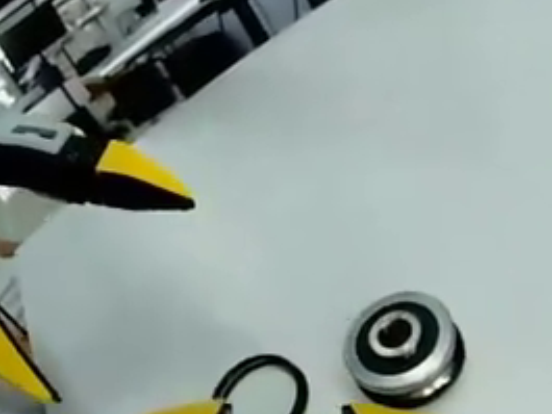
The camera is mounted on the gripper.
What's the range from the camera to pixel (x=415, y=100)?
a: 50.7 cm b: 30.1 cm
b
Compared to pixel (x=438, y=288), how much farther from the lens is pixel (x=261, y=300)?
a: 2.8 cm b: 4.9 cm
b
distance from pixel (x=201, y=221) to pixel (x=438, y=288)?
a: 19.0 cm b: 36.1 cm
a
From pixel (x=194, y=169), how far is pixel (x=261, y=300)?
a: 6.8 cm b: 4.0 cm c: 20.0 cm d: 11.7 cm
c
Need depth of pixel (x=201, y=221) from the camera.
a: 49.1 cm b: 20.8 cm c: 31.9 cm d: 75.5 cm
c
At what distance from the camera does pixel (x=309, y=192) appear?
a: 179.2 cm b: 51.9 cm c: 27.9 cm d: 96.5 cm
c
